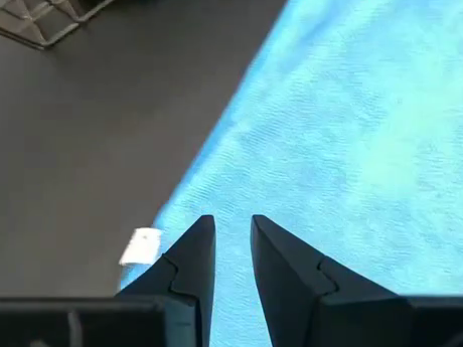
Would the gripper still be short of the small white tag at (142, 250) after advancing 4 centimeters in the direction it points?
Yes

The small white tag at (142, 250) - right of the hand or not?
No

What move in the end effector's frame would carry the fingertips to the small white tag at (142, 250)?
Left: 4.9 centimeters, down: 6.1 centimeters, forward: 8.1 centimeters

